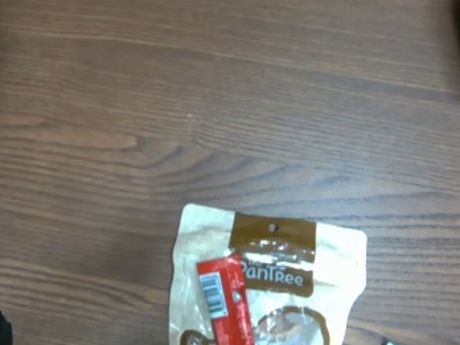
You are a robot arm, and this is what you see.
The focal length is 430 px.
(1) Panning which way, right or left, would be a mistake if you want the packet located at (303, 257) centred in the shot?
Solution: left
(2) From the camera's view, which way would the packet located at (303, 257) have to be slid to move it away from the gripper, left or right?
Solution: right
